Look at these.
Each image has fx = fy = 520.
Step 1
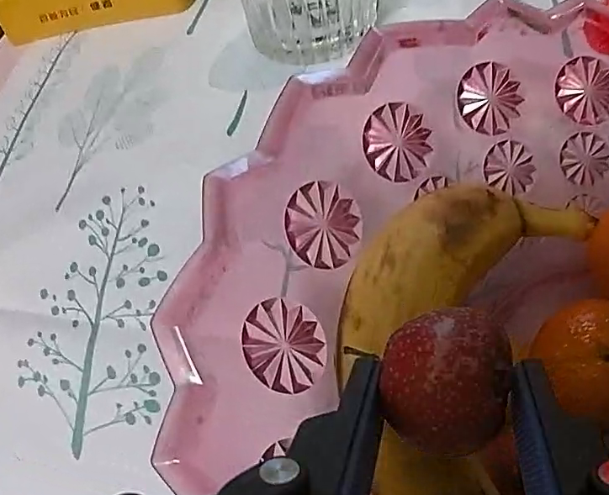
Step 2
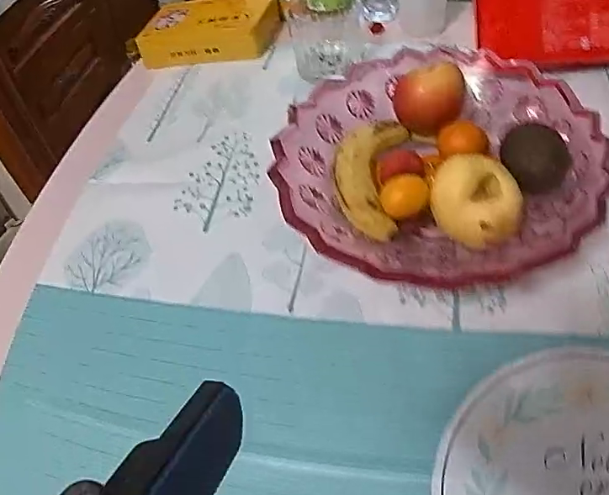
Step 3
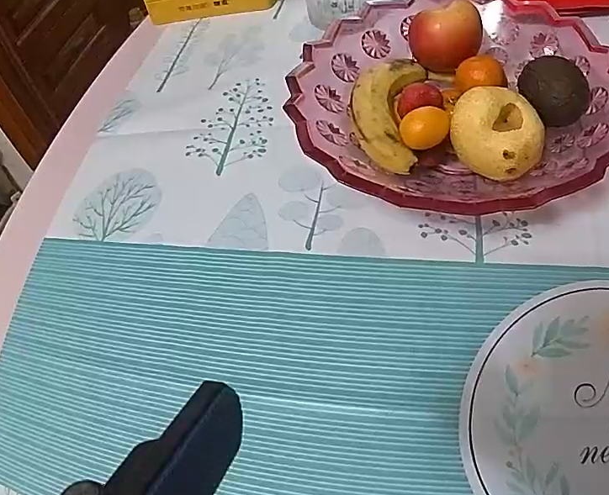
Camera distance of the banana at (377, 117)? 0.382 meters
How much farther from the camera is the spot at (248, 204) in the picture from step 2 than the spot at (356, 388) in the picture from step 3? 0.155 meters
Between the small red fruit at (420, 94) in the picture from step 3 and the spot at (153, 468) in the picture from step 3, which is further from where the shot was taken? the small red fruit at (420, 94) in the picture from step 3
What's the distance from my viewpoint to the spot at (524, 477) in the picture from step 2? 0.291 meters
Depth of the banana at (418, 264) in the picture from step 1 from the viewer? 0.150 meters
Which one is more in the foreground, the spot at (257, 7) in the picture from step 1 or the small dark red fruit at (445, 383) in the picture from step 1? the small dark red fruit at (445, 383) in the picture from step 1
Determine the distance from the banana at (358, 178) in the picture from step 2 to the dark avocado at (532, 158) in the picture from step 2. 0.136 meters
